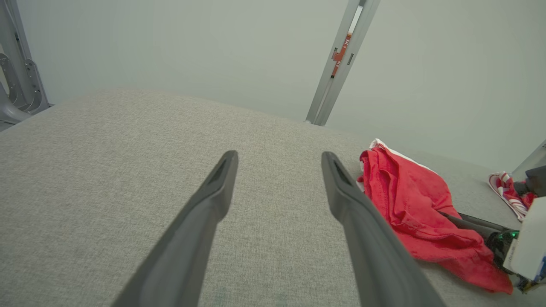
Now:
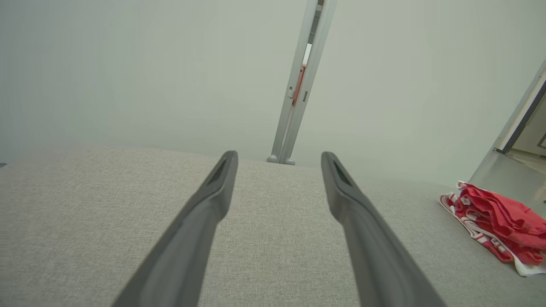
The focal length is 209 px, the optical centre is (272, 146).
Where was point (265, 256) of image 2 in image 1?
[310, 200]
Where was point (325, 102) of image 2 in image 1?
[372, 66]
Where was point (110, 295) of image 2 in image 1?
[170, 211]
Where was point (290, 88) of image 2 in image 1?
[335, 48]
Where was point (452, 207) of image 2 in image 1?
[500, 188]
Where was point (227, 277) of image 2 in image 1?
[275, 212]
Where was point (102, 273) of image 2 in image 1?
[162, 192]
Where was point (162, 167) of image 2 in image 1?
[209, 111]
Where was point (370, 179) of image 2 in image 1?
[413, 150]
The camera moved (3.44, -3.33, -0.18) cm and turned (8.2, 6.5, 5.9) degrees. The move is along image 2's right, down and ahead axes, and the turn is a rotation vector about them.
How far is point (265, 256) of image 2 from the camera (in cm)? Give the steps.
Match in image 1: (310, 200)
Lens distortion: small
Without the rotation = (310, 200) rotated by (-8.2, -6.5, -5.9) degrees = (294, 229)
Parallax in x = 294 - 265 = 29 px
Pixels from centre = 294 - 272 = 22 px
Depth = (focal length × move right - pixels from centre × move ahead) / parallax = (209 × 3.44 - 22 × (-0.18)) / 29 = (718.96 - (-3.96)) / 29 = 722.92 / 29 = 24.9 cm
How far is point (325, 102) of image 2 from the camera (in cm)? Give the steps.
Match in image 1: (372, 66)
Lens distortion: small
Without the rotation = (372, 66) rotated by (-8.2, -6.5, -5.9) degrees = (334, 94)
Parallax in x = 334 - 325 = 9 px, too small to triangulate
Depth ≈ 73.5 cm
